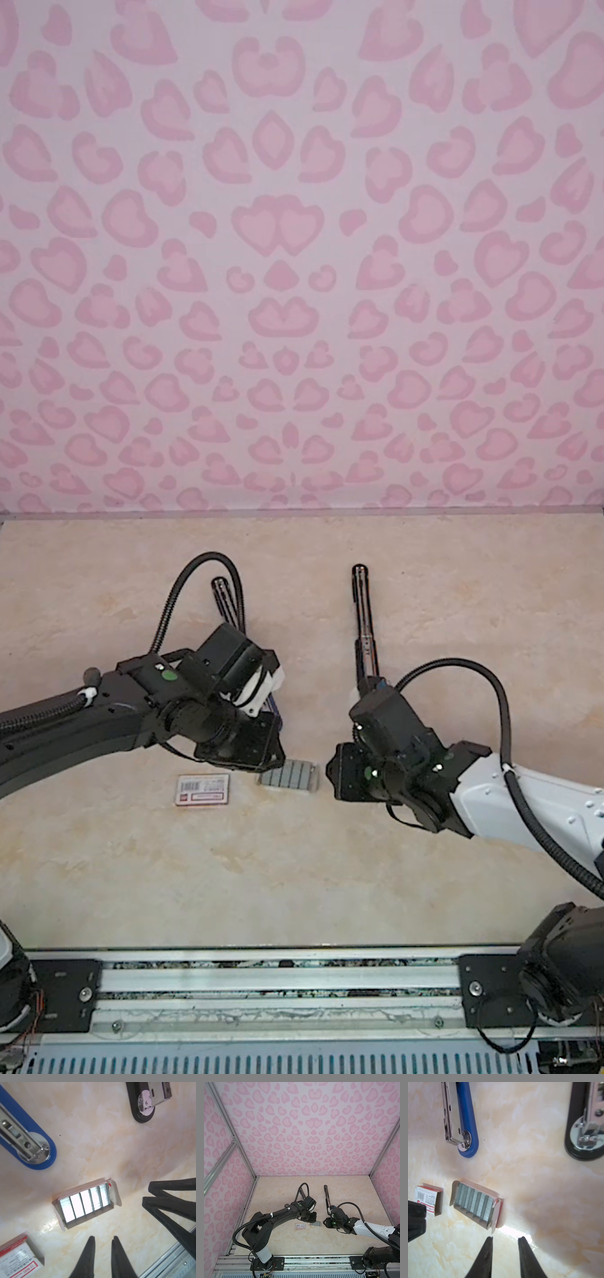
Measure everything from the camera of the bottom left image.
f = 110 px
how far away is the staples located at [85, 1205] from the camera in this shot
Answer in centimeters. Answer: ~15.1 cm
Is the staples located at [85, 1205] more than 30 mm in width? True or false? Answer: True
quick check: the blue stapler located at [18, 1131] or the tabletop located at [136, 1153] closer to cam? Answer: The blue stapler
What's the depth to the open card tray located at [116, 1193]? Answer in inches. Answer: ~6.4 in
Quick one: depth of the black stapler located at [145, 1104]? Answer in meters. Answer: ~0.147 m
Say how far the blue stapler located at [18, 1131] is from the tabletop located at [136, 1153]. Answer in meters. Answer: ~0.144 m
